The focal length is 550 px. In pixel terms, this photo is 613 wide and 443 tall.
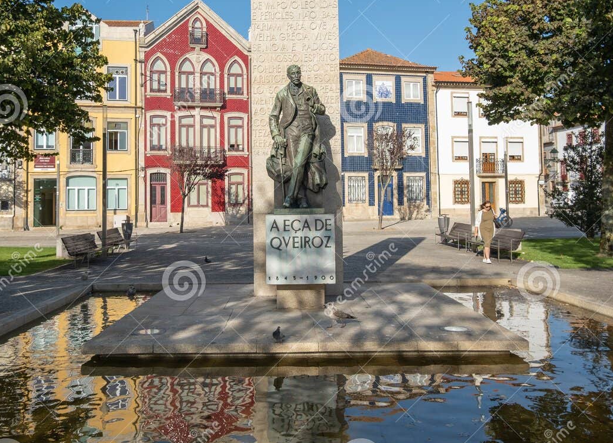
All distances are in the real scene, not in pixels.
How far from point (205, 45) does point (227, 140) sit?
7.35m

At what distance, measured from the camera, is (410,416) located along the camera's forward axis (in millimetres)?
5014

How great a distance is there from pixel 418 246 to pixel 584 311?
12.8m

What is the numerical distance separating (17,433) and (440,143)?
45680mm

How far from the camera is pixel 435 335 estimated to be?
7.19 m

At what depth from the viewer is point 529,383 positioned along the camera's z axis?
5949 mm

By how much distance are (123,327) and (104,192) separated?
44.4ft

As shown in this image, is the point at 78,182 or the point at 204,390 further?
the point at 78,182

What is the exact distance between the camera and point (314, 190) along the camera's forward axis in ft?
29.7

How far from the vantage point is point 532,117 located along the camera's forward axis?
57.4ft

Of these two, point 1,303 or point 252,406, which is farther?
point 1,303

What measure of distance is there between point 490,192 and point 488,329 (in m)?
43.3

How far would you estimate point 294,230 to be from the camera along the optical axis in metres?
8.67

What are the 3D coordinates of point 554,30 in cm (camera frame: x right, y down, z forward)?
(763, -593, 1751)

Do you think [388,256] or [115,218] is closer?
[388,256]

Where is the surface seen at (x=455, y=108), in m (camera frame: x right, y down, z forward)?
(12.56, -9.63, 47.69)

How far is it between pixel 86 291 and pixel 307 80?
6.47 metres

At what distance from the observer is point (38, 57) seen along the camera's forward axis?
598 inches

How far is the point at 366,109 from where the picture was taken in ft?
151

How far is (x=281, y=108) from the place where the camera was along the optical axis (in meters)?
9.26

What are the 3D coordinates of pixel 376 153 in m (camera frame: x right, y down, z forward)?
(5.14, -5.06, 41.59)

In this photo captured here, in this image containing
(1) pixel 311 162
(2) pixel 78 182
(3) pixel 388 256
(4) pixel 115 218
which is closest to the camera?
(1) pixel 311 162

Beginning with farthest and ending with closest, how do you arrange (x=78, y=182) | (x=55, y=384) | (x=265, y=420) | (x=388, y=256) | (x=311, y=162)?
(x=78, y=182) → (x=388, y=256) → (x=311, y=162) → (x=55, y=384) → (x=265, y=420)
